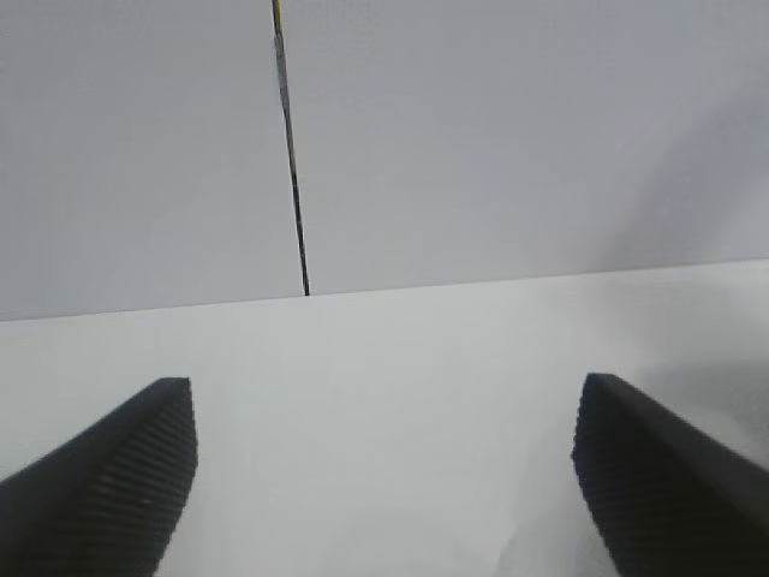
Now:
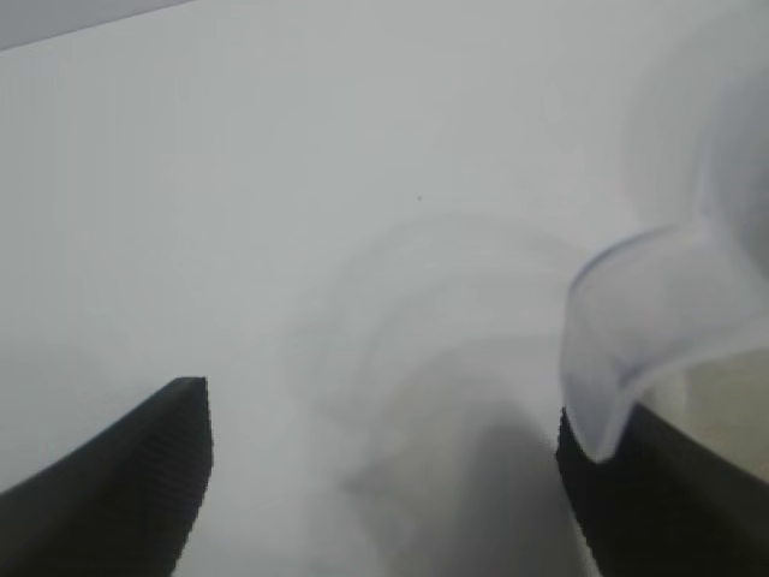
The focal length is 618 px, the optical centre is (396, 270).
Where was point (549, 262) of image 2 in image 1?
[485, 550]
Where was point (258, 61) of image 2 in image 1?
[316, 355]
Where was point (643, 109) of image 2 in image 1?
[560, 446]
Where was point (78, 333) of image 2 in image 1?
[179, 550]
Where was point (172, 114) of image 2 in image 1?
[253, 388]
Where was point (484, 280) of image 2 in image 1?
[443, 556]
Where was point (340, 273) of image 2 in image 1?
[353, 534]
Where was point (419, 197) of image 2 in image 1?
[410, 485]
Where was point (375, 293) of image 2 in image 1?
[373, 553]
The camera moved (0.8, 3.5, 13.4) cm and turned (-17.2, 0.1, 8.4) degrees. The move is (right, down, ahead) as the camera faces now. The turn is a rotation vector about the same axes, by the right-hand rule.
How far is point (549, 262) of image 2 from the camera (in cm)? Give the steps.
Match in image 1: (485, 550)
Lens distortion: small
With the camera's turn undone = (485, 550) rotated by (17.2, -0.1, -8.4) degrees = (501, 334)
Disparity in y = 334 - 262 = 72 px
Pixels from centre = 334 - 270 = 64 px
Depth = (focal length * move down - pixels from centre * move ahead) / disparity = (618 * 3.5 - 64 * 13.4) / 72 = (2163 - 857.6) / 72 = 1305.4 / 72 = 18.1 cm
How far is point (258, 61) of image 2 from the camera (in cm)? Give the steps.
Match in image 1: (316, 355)
Lens distortion: small
With the camera's turn undone = (316, 355) rotated by (17.2, -0.1, -8.4) degrees = (314, 180)
Disparity in y = 180 - 61 = 119 px
Pixels from centre = 180 - 270 = -90 px
Depth = (focal length * move down - pixels from centre * move ahead) / disparity = (618 * 3.5 - (-90) * 13.4) / 119 = (2163 - (-1206)) / 119 = 3369 / 119 = 28.3 cm
